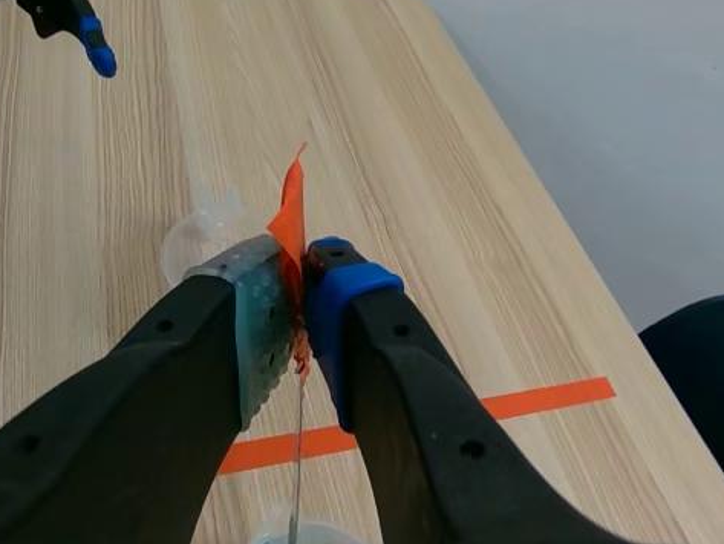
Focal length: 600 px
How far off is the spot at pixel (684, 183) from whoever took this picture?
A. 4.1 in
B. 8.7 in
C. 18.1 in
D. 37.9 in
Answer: D
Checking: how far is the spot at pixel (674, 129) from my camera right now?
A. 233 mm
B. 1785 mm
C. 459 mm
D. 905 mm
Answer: D
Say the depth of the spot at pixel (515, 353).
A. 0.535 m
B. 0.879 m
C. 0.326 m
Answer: A
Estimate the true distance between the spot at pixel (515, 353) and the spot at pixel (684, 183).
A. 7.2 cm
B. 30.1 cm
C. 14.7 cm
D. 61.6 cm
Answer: D
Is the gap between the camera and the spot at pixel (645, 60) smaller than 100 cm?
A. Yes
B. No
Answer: A
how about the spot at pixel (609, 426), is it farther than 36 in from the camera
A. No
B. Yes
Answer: A
